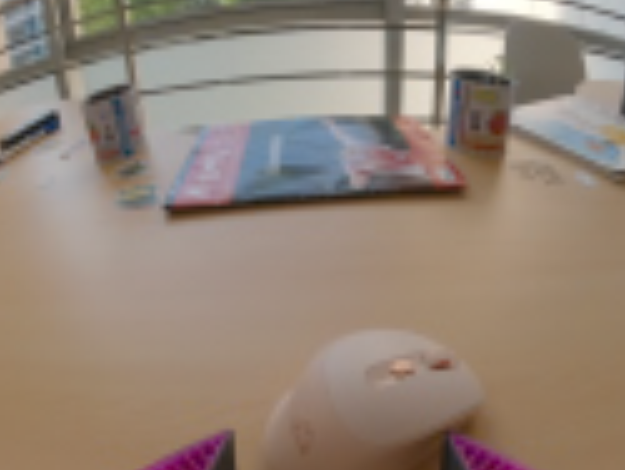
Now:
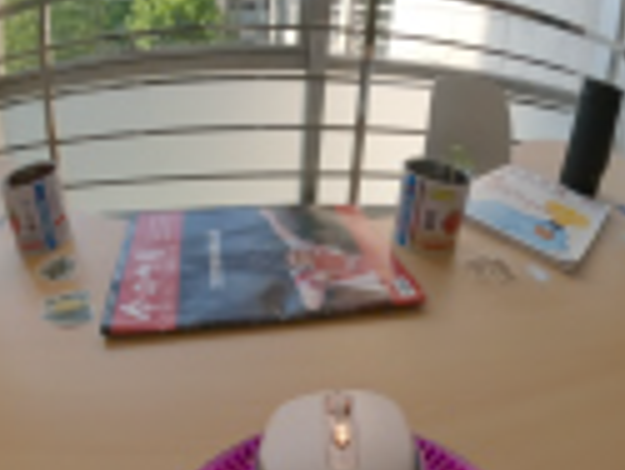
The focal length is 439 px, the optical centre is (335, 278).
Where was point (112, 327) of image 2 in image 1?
[174, 204]
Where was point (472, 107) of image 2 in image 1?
[546, 52]
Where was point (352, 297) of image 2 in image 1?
[397, 182]
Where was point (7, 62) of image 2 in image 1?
[84, 23]
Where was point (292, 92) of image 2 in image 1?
[372, 40]
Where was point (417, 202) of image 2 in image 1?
[463, 105]
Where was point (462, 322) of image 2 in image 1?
[501, 208]
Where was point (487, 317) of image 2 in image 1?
[528, 206]
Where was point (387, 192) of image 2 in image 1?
hidden
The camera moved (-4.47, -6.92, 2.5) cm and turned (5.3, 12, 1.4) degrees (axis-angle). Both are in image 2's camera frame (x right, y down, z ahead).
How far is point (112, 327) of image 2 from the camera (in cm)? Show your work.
Same point in image 1: (174, 204)
Lens distortion: too large to triangulate
Depth ≈ 31.8 cm
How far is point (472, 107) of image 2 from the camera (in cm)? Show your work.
Same point in image 1: (546, 52)
Lens distortion: too large to triangulate
Depth ≈ 137.4 cm
